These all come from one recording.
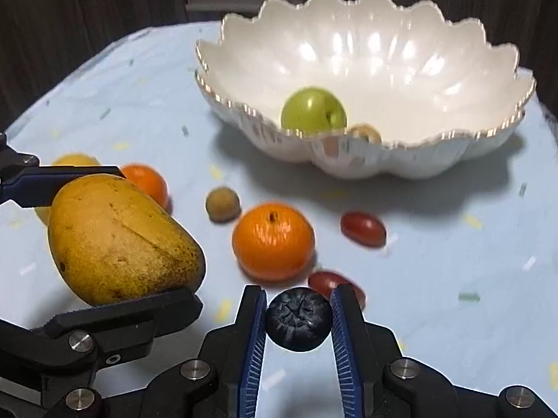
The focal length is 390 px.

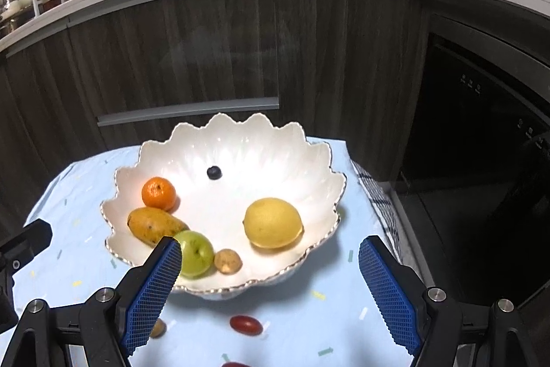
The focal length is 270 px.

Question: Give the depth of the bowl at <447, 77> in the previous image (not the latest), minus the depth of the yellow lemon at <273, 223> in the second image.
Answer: 8.5 cm

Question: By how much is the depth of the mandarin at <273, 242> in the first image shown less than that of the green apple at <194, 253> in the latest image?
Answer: 4.1 cm

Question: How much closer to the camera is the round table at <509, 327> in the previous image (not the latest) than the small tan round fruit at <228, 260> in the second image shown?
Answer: 7.3 cm

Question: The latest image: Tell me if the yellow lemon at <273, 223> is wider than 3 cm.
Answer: Yes

